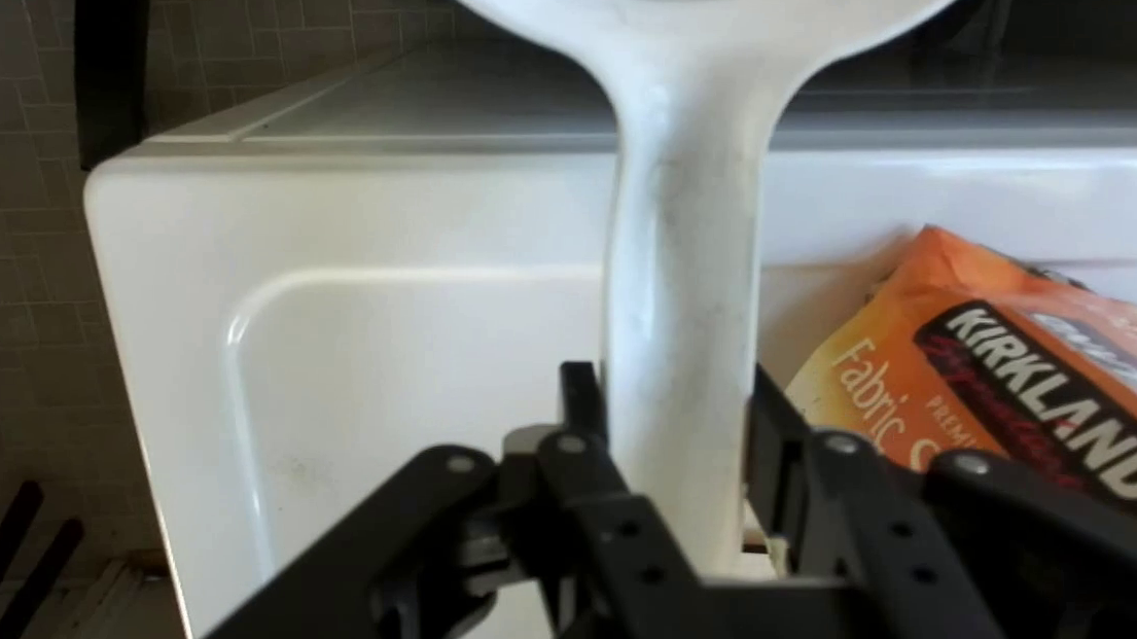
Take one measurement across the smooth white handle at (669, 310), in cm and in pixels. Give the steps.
Actual span ~ 3.2 cm
Edges: (605, 304), (755, 320)
Span in the image = sqrt((755 - 605)**2 + (320 - 304)**2) = 151 px
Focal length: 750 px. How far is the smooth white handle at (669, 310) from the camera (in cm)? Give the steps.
Depth = focal length * actual span / span in the image = 750 * 3.2 / 151 = 15.9 cm
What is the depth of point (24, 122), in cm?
112.6
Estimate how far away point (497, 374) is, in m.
0.271
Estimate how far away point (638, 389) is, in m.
0.166
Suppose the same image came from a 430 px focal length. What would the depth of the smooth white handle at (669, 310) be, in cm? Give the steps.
Depth = focal length * actual span / span in the image = 430 * 3.2 / 151 = 9.1 cm
